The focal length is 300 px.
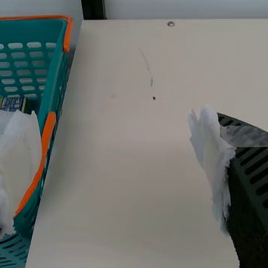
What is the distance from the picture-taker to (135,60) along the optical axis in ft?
1.553

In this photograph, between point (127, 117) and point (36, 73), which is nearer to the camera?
point (127, 117)

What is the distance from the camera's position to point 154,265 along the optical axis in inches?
11.02

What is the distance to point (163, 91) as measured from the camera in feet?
1.398

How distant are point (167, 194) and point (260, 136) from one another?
0.235m

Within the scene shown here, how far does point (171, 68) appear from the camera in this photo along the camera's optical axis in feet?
1.502

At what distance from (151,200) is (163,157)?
2.27 inches

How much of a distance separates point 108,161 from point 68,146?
2.18 inches

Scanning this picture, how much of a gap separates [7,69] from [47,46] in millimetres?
94

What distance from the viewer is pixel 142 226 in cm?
30.3

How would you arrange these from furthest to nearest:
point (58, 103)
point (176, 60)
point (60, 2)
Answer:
1. point (60, 2)
2. point (176, 60)
3. point (58, 103)

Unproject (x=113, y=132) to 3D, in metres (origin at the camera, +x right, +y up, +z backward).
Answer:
(-0.026, 0.003, -0.381)

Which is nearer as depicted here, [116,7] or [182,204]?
[182,204]

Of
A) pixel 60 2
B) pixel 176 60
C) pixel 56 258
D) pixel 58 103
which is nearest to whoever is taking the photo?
pixel 56 258

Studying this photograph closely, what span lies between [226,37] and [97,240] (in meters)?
0.400

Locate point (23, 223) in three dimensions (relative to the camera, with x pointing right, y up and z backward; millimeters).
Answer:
(-105, -84, -282)

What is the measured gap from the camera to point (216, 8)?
1.918ft

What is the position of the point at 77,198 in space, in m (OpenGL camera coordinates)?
(-0.061, -0.070, -0.324)

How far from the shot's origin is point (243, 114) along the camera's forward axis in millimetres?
396

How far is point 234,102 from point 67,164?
0.241m

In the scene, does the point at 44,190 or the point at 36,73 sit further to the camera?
the point at 36,73

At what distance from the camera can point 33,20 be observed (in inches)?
18.86

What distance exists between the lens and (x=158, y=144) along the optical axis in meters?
0.368
